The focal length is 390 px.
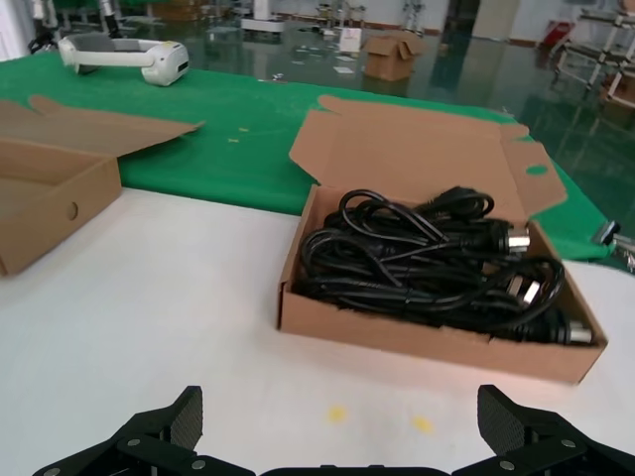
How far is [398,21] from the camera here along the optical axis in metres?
6.36

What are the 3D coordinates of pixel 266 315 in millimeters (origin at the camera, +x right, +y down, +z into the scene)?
(-45, 65, 333)

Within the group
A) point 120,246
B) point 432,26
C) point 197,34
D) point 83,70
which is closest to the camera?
point 120,246

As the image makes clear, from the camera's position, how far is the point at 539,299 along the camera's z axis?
28.2 centimetres

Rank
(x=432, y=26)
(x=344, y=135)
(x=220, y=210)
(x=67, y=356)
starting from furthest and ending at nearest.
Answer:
1. (x=432, y=26)
2. (x=344, y=135)
3. (x=220, y=210)
4. (x=67, y=356)

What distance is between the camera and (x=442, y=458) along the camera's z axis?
246 mm

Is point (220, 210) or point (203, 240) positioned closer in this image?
point (203, 240)

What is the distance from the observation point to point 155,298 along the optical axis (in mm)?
339

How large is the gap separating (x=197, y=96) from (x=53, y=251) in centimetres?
51.0

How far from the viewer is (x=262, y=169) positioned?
543 millimetres

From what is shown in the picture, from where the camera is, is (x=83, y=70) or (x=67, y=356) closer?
(x=67, y=356)

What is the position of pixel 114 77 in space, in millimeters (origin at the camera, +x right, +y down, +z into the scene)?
(-445, -352, 837)

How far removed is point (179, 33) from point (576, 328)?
612.6cm

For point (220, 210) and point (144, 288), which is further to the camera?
point (220, 210)

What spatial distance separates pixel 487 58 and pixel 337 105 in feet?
19.02

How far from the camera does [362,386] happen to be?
0.28 m

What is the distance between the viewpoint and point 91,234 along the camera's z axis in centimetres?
40.4

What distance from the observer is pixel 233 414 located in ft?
0.85

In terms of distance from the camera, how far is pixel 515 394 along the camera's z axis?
0.952 feet

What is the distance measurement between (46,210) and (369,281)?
30.4 centimetres

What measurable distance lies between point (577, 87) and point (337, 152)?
5.16 meters

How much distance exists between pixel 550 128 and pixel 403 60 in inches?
57.24

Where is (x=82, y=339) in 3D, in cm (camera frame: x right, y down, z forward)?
(-18.2, 7.7, 29.6)
